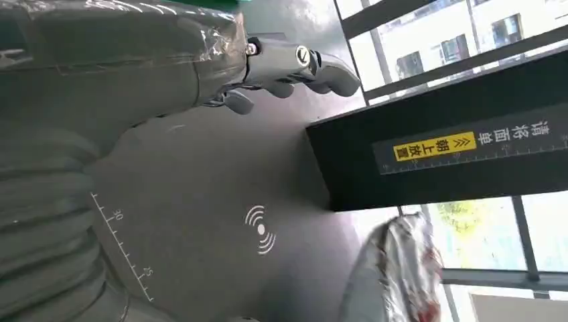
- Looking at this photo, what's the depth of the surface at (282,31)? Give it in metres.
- 0.382 metres
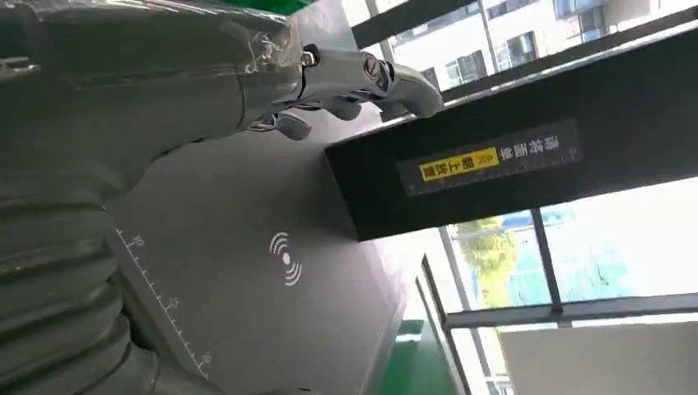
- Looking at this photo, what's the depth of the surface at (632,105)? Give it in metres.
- 0.279 metres
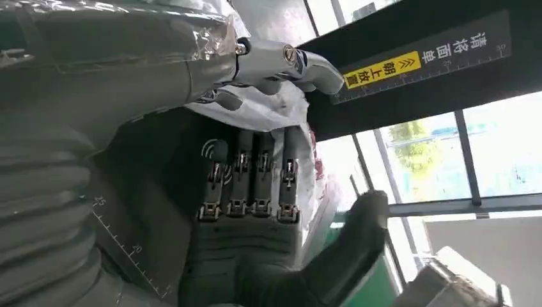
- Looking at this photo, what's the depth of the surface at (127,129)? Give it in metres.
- 0.193 metres
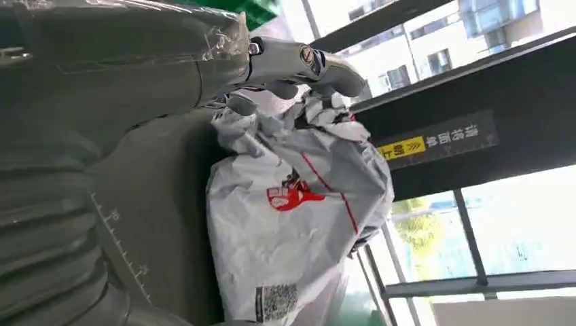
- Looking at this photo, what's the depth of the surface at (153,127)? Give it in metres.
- 0.223 metres
